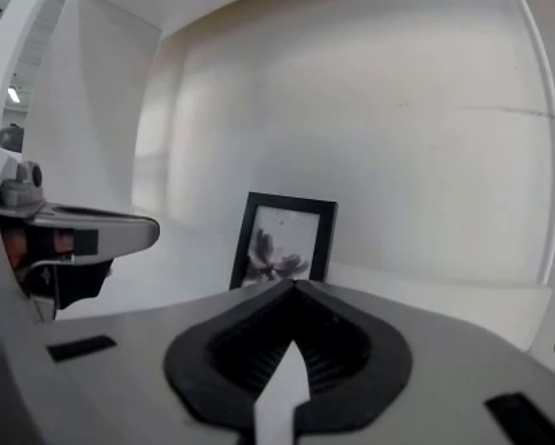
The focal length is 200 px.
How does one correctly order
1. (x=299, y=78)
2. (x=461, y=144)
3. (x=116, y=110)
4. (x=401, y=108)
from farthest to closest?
(x=116, y=110)
(x=299, y=78)
(x=401, y=108)
(x=461, y=144)

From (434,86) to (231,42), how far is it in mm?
400

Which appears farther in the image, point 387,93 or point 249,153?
point 249,153

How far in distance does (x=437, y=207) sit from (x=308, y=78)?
0.823 feet

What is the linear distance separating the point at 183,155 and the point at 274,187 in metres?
0.264

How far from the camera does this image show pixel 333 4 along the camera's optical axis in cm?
20.4

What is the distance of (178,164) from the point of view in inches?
17.34

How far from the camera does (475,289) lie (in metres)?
0.151

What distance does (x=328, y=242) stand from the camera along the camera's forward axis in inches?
8.11

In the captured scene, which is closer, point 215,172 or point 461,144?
point 461,144

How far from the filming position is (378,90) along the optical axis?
0.203 meters

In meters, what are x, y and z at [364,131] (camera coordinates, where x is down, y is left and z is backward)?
(-0.113, -0.109, -0.221)

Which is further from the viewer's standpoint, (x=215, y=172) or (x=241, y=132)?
(x=215, y=172)

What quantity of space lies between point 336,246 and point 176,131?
0.447 metres

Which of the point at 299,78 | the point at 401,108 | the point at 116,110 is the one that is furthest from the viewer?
the point at 116,110

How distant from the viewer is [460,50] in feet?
0.438

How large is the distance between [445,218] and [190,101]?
534 millimetres

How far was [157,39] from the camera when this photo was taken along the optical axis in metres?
0.324

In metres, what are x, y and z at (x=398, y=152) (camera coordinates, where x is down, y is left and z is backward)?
(-0.079, -0.143, -0.205)

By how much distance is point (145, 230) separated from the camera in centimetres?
15.5

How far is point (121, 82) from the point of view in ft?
1.002

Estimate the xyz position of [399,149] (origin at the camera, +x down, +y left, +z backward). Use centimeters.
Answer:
(-8.2, -14.5, -20.3)

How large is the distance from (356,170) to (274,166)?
12.4 cm
